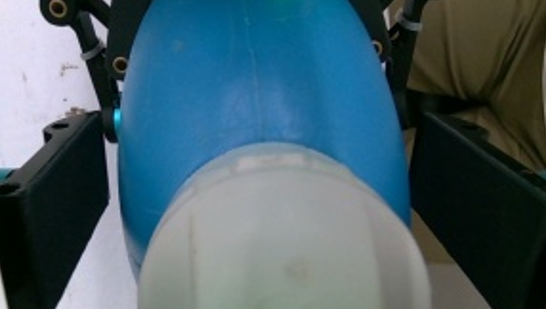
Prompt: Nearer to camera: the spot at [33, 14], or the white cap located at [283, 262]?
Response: white cap located at [283, 262]

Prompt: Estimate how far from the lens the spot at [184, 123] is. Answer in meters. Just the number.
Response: 0.070

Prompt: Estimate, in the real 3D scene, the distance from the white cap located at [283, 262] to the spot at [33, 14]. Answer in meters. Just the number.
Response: 0.316

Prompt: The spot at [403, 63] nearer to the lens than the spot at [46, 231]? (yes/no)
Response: no

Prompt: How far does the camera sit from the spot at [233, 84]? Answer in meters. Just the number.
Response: 0.070

